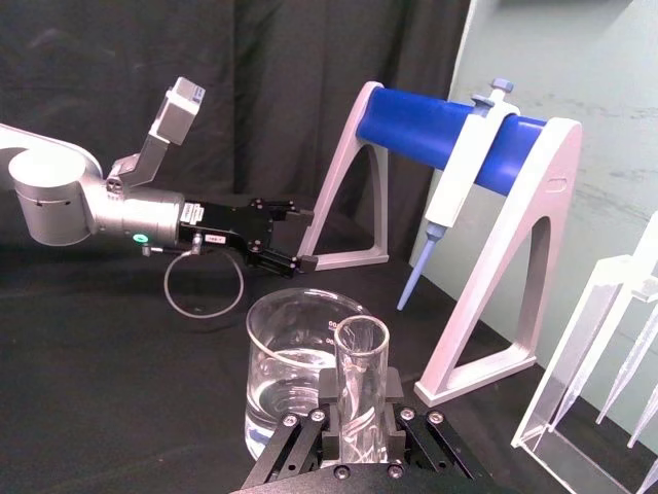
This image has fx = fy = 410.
In the comparison between the spot at [517, 372] and the spot at [567, 367], the closer to the camera is the spot at [567, 367].
The distance from the camera to the spot at [266, 143] is eighty-eight centimetres.
The straight-line distance between the spot at [585, 459] and the spot at [266, 143] is seventy-six centimetres.
The estimated depth of the spot at [209, 138] from the camera is eighty-two centimetres.
Looking through the camera, the spot at [585, 459] is about thirty-five centimetres away.
The scene depth at the spot at [564, 171] is thirty-four centimetres.
